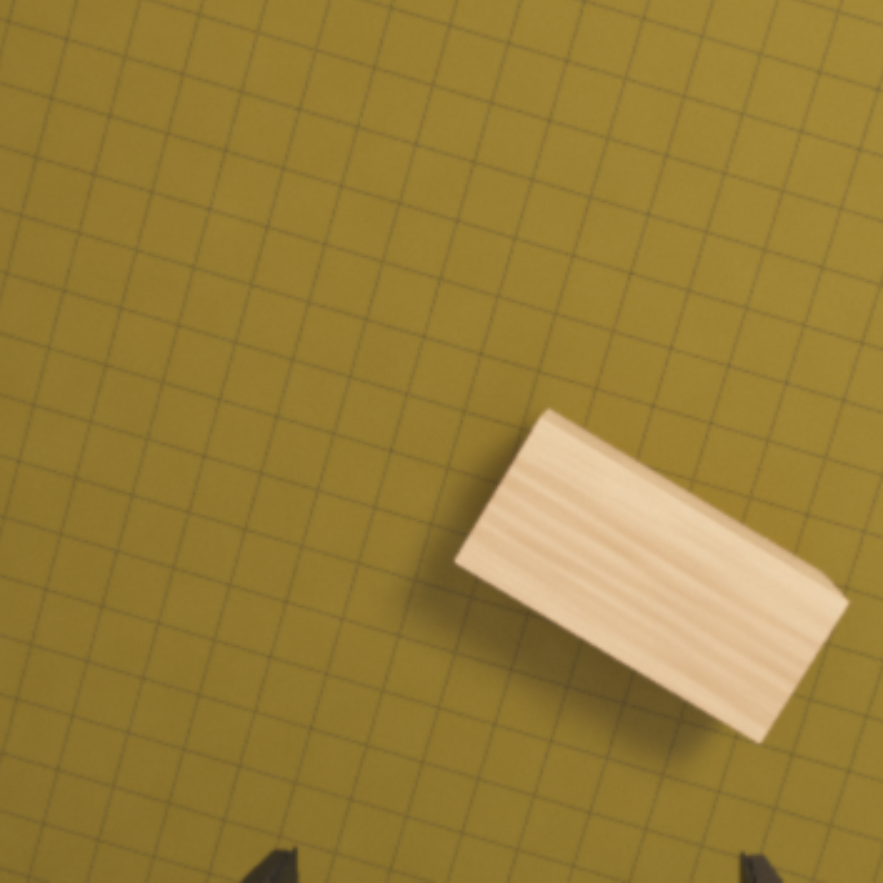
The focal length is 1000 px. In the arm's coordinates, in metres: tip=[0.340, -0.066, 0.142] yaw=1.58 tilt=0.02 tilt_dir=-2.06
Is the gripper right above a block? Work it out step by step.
Block: pixel (654, 576)
Where the gripper would land: (557, 652)
Offset right in the image ≈ 0.021 m
Offset up in the image ≈ 0.024 m
Image right, in the arm's axes = (cos(yaw), sin(yaw)) = (cos(1.58), sin(1.58)) = (-0.009, 1.000)
Image up, in the arm's axes = (-sin(yaw), cos(yaw)) = (-1.000, -0.009)
Move = offset right × image right + offset up × image up = 0.021 × (-0.009, 1.000) + 0.024 × (-1.000, -0.009) = (-0.024, 0.021) m
New position = tip + move = (0.340, -0.066) + (-0.024, 0.021) = (0.316, -0.045) m
Length of the move = √((-0.024)² + 0.021²) = 0.032 m
Lined up (within 0.02 m)? 0.032 ≥ 0.02, so no
